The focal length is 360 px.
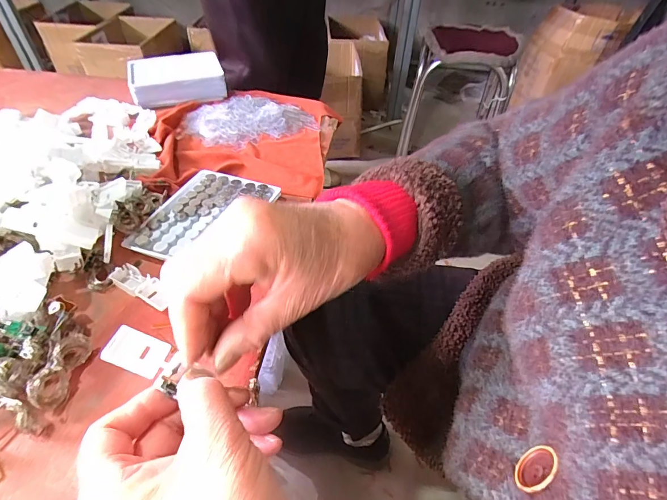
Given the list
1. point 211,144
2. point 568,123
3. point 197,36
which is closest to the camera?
point 568,123

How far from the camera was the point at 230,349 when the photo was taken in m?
0.186

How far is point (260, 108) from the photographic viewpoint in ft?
1.695

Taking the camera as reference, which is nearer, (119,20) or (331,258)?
(331,258)

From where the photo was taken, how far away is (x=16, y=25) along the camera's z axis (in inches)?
63.81

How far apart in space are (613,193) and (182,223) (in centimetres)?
31.8

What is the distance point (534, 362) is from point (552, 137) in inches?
5.74

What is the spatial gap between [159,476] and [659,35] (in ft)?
1.035

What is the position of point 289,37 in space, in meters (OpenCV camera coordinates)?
(-0.118, -0.575, 0.975)

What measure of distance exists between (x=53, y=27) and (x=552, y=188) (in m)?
2.195

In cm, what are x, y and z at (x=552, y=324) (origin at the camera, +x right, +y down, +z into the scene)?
(10.8, 3.6, 17.7)

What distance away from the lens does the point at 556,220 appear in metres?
0.183

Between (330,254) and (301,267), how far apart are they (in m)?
0.017

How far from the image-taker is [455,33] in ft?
3.532

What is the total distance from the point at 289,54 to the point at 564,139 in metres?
0.973

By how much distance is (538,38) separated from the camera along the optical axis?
5.492 feet

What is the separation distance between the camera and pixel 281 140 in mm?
481

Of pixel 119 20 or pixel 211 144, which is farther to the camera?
pixel 119 20

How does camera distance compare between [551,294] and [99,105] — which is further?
[99,105]

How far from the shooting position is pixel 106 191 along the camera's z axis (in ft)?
1.006

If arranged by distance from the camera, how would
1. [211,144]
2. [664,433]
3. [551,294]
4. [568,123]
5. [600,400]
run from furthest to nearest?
1. [211,144]
2. [568,123]
3. [551,294]
4. [600,400]
5. [664,433]

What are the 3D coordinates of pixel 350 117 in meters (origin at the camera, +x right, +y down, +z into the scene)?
(0.062, -0.478, 1.297)

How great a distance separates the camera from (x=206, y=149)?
1.439 ft
